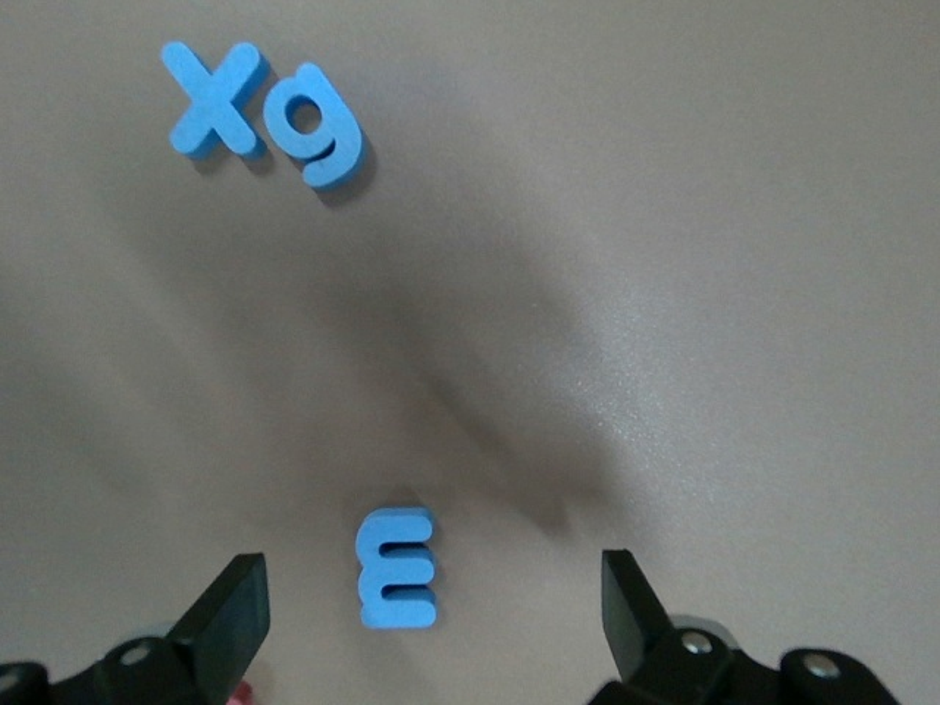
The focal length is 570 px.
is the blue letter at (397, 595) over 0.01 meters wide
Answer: yep
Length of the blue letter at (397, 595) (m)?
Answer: 0.038
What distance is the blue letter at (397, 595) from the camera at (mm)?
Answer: 183
